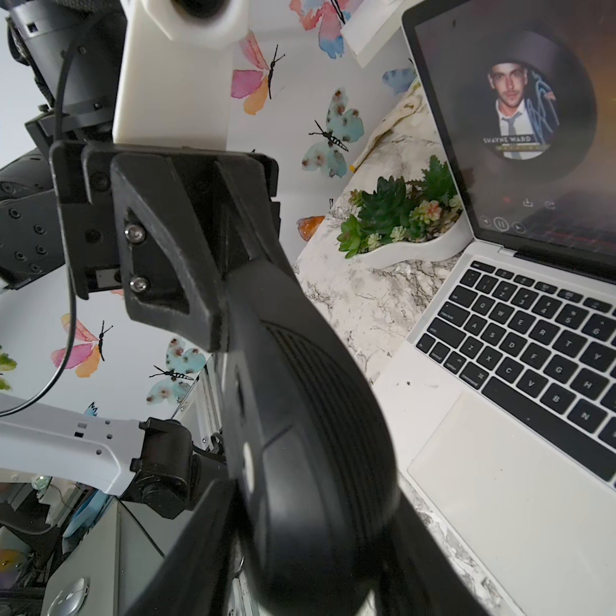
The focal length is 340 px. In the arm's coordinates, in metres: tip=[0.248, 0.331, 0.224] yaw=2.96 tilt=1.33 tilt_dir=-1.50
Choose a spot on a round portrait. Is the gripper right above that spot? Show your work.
Round portrait: pixel (515, 90)
Where the gripper would land: (562, 588)
Offset right in the image ≈ 0.116 m, ignoring height (the point only appears left of the landing spot because of the viewpoint)
Offset up in the image ≈ 0.219 m
Image right, in the arm's axes = (cos(yaw), sin(yaw)) = (cos(2.96), sin(2.96)) = (-0.984, 0.181)
Image up, in the arm's axes = (-sin(yaw), cos(yaw)) = (-0.181, -0.984)
Move = offset right · image right + offset up · image up = 0.116 · (-0.984, 0.181) + 0.219 · (-0.181, -0.984) = (-0.154, -0.195) m
New position = tip + move = (0.248, 0.331) + (-0.154, -0.195) = (0.094, 0.136) m
Distance to move = √((-0.154)² + (-0.195)²) = 0.248 m
Lined up (within 0.02 m)? 0.248 ≥ 0.02, so no
